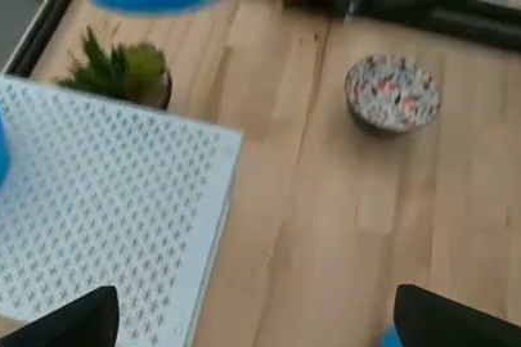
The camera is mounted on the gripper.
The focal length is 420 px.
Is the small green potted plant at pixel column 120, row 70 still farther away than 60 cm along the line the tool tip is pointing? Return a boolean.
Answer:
false
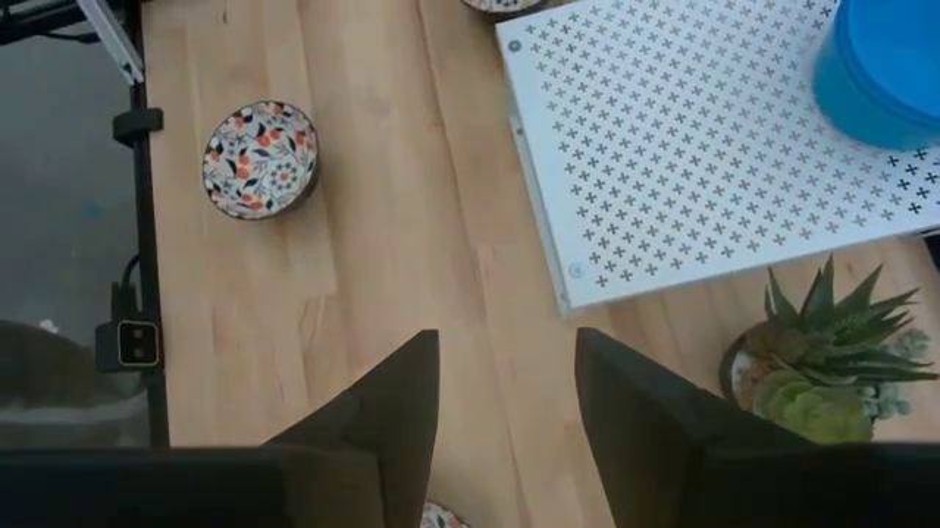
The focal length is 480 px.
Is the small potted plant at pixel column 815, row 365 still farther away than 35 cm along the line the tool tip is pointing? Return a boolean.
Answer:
false
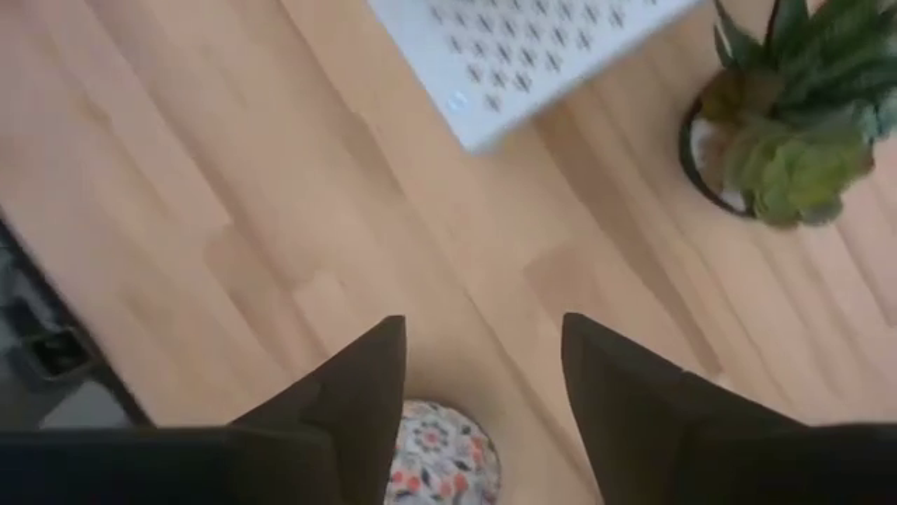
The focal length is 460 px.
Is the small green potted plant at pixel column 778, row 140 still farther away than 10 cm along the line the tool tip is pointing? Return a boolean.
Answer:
true
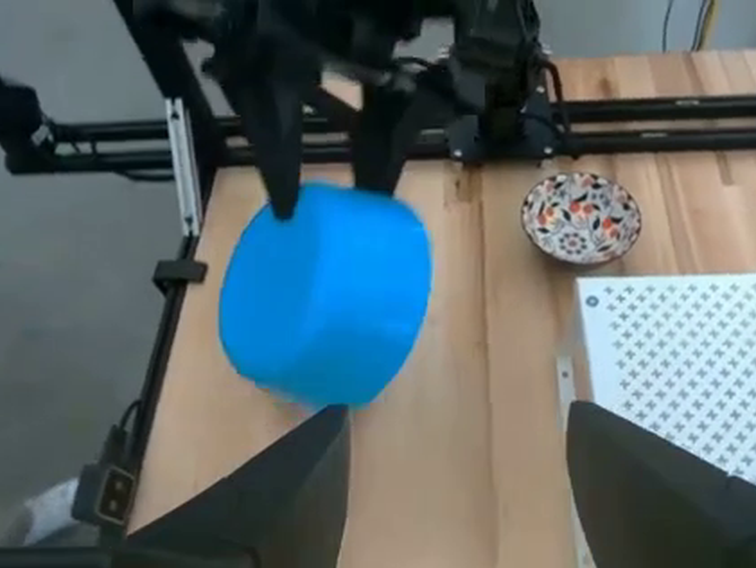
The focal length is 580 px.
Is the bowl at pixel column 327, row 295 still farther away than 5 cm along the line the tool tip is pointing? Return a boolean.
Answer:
true
